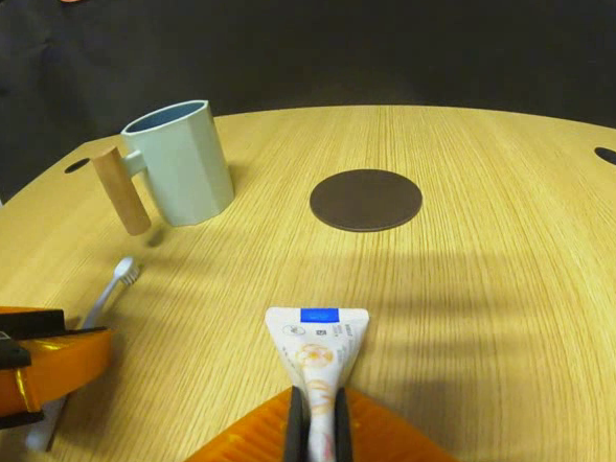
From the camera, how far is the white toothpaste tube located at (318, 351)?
~13.8 cm
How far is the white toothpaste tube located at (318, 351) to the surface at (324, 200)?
~15.1 cm
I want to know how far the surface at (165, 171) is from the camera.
~22.8 cm
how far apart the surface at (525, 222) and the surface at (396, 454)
~20.2 cm
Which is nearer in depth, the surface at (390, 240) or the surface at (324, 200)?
The surface at (390, 240)
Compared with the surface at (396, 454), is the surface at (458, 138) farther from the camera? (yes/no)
Yes
